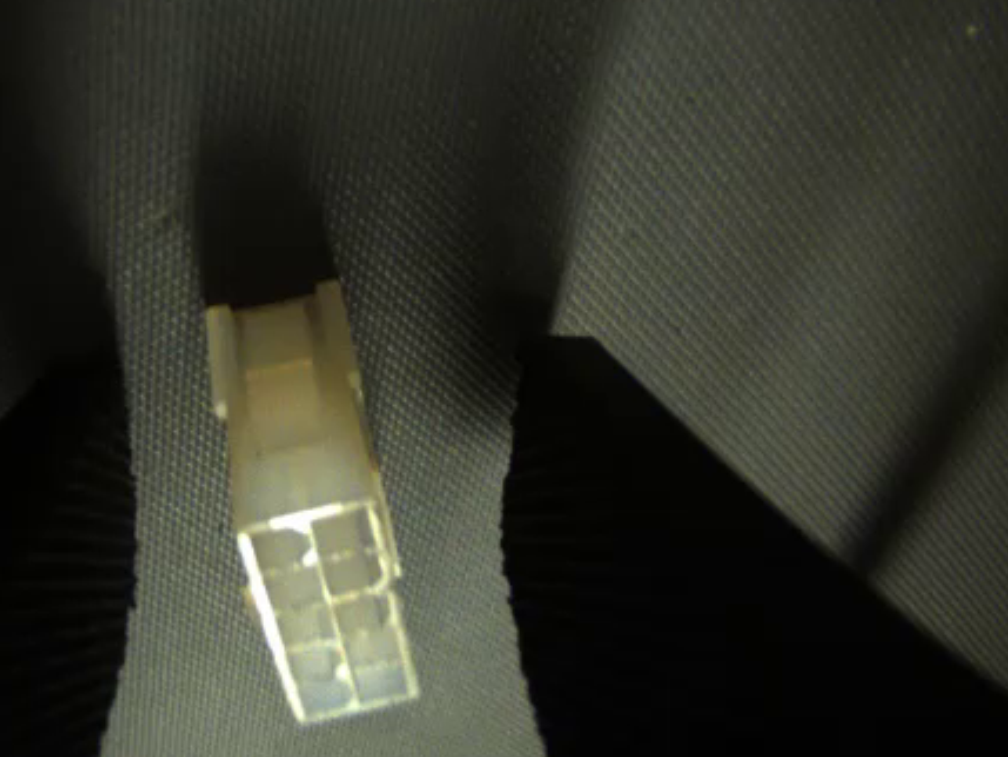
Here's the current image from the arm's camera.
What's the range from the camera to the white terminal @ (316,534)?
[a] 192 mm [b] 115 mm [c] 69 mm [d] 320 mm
b
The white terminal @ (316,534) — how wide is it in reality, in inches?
0.5 in
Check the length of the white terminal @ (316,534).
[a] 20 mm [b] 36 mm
b
